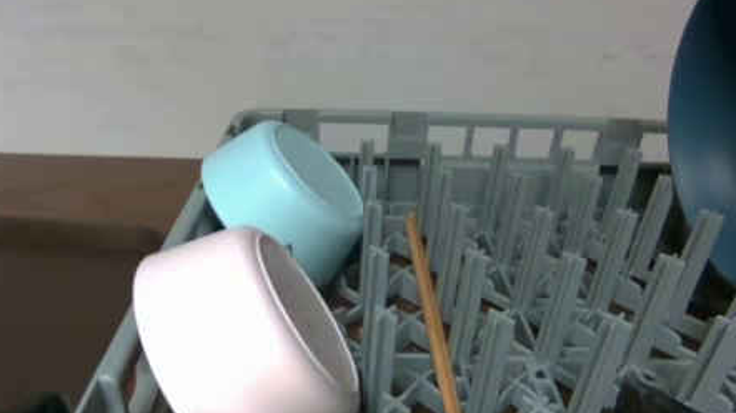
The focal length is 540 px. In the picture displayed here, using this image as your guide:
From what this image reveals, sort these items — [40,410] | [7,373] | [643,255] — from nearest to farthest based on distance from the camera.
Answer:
[40,410] → [7,373] → [643,255]

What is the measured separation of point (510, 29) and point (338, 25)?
6.89 inches

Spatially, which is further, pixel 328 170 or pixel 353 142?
pixel 353 142

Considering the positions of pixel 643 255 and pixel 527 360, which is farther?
pixel 643 255

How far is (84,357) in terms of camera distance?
1.066ft

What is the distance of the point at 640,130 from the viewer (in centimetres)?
49.5

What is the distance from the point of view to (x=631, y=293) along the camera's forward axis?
394mm

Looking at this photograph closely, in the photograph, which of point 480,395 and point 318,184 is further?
point 318,184

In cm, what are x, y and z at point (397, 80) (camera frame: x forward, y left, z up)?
(59.1, -3.0, 13.4)

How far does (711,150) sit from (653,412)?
1.141 feet

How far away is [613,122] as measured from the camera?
0.49 metres

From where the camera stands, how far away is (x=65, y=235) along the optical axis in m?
0.45

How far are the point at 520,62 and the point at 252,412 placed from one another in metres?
0.50

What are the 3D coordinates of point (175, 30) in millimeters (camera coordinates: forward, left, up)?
(558, 201, 183)

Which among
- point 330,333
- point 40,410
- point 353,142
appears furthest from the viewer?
point 353,142

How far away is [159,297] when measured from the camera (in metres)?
0.20

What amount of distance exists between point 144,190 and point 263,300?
0.40m

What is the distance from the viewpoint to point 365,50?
1.887 feet

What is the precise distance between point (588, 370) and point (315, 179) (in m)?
0.19

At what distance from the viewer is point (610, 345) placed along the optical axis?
0.26 m

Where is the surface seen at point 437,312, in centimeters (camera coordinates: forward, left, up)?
(35.6, -4.5, -7.0)

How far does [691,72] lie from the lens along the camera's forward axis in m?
0.37

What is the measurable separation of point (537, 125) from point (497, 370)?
0.939 ft
